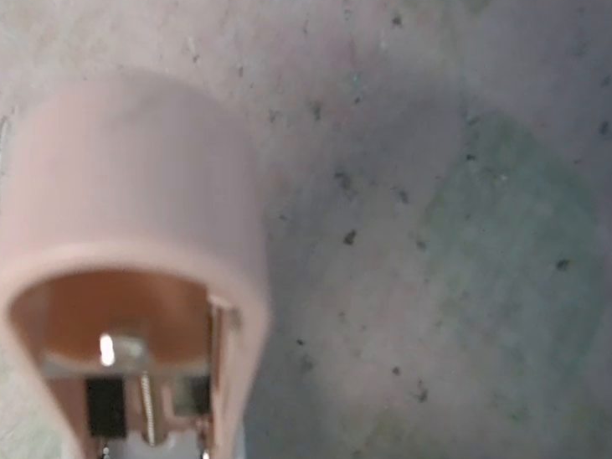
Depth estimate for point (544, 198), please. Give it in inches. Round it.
5in

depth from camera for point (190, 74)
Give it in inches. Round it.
4in

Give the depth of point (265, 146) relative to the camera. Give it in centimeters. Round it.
11cm

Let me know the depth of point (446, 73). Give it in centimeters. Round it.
12cm

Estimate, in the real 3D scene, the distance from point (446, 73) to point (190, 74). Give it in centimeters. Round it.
5cm

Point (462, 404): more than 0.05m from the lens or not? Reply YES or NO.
YES

